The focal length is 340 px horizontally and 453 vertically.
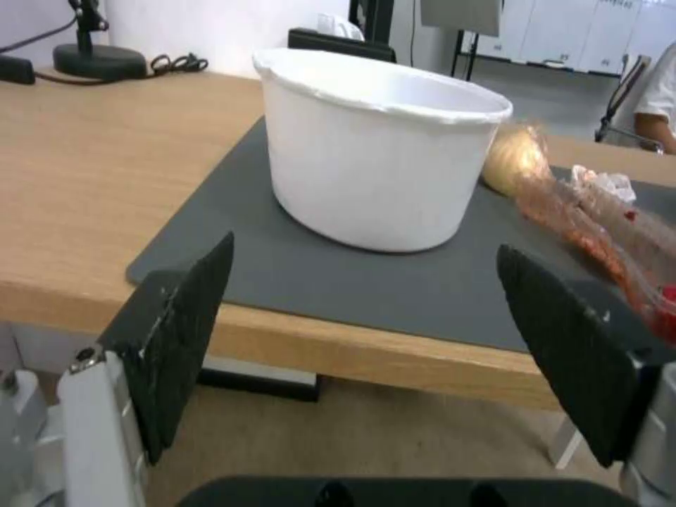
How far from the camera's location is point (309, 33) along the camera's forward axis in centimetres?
64.4

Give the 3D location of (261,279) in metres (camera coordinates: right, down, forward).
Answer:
(-0.055, 0.013, 0.246)

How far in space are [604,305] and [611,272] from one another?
26.4cm

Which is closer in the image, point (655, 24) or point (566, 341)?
point (566, 341)

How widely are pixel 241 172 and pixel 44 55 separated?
0.731m

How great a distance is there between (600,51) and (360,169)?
3180 millimetres

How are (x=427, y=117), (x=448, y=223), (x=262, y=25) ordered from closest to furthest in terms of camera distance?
(x=427, y=117)
(x=448, y=223)
(x=262, y=25)

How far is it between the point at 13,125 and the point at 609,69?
3385mm

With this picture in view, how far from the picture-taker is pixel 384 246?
28.1cm

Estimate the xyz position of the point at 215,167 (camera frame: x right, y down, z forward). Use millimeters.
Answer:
(-134, -72, 373)

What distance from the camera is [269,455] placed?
1.050 m

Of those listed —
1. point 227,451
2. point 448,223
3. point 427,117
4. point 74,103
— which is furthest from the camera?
point 227,451

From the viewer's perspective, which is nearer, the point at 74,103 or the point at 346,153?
the point at 346,153

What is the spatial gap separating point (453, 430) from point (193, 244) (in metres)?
1.142

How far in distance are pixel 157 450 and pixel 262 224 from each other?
225mm

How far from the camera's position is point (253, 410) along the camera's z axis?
45.15 inches

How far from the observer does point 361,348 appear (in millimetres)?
222

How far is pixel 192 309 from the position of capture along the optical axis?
96mm

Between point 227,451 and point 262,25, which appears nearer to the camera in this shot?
point 262,25

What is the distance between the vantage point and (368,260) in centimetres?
27.8

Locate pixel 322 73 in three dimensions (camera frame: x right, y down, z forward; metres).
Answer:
(-0.018, -0.161, 0.404)

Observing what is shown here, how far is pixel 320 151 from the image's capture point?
9.73 inches

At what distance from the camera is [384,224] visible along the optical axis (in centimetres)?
27.0
